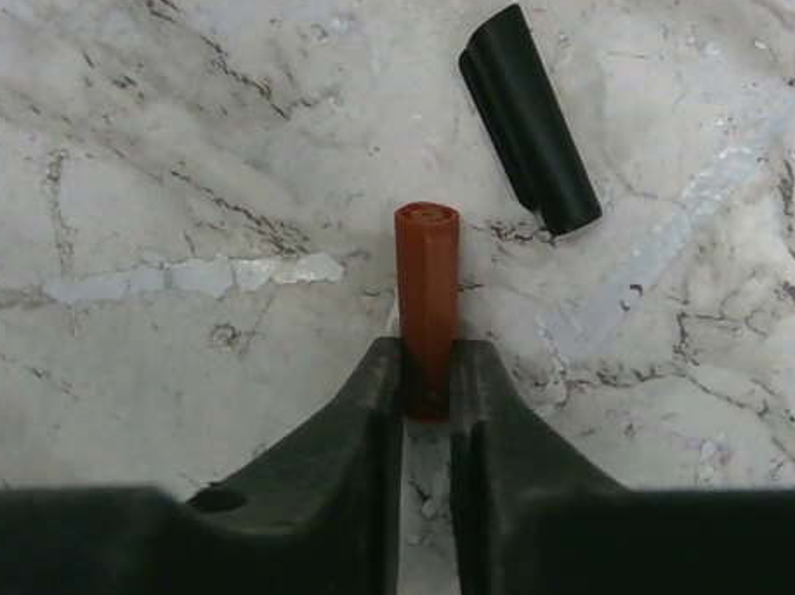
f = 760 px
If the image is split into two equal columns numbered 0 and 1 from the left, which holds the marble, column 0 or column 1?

Column 0.

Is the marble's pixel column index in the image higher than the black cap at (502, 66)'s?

No.

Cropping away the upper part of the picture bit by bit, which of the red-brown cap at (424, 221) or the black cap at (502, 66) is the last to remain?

The red-brown cap.

